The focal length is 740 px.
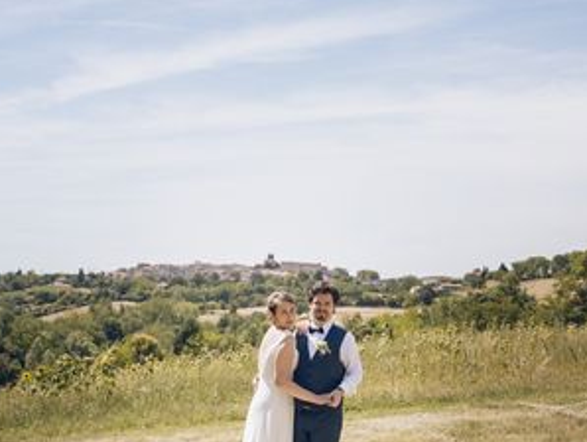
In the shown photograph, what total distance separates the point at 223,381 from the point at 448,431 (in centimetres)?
719

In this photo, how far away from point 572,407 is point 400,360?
17.3 ft

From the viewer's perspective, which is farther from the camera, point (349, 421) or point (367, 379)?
point (367, 379)

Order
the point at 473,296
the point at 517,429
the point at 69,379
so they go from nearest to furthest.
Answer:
the point at 517,429 → the point at 69,379 → the point at 473,296

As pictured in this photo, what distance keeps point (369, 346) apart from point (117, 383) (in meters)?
6.99

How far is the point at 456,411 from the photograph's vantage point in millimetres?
15166

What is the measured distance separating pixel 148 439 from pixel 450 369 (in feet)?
24.5

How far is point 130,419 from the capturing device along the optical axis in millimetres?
17489

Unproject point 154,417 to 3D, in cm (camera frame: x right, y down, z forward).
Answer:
(-333, 469, 1743)

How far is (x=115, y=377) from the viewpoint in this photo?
65.0ft

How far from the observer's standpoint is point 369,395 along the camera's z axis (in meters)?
17.2

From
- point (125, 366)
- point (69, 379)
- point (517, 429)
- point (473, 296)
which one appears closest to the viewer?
point (517, 429)

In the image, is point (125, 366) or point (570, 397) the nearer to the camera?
point (570, 397)

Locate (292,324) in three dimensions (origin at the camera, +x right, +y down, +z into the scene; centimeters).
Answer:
(-2, 121, 859)

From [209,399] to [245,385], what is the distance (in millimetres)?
1010

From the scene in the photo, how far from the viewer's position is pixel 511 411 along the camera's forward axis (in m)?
14.7

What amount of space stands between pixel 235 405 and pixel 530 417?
689 cm

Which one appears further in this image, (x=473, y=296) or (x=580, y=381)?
(x=473, y=296)

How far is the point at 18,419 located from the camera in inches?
720

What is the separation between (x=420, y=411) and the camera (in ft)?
51.4

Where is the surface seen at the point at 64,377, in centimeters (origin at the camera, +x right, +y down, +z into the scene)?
(-621, 424, 1959)

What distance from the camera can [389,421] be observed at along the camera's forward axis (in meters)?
14.7

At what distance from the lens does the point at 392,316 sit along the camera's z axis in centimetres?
6154
